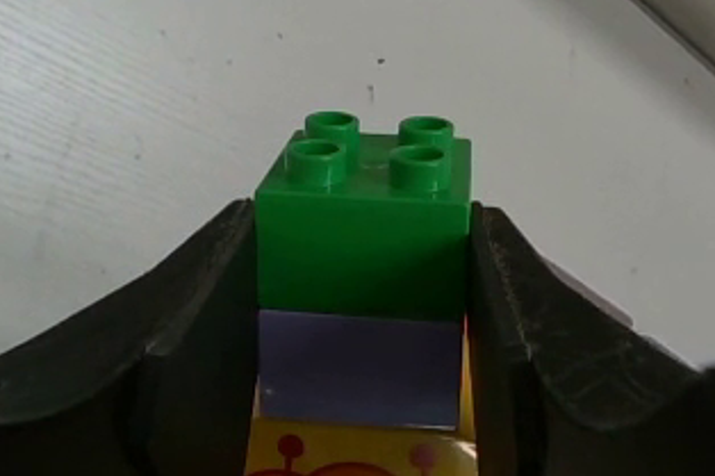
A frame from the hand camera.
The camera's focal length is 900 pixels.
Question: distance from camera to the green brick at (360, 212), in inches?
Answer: About 5.2 inches.

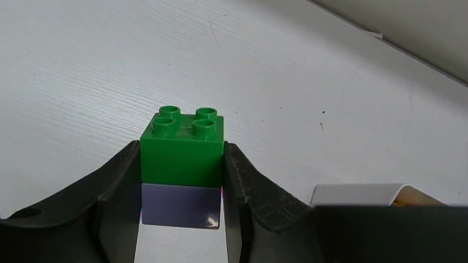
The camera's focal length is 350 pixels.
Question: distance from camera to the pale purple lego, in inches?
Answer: About 5.4 inches.

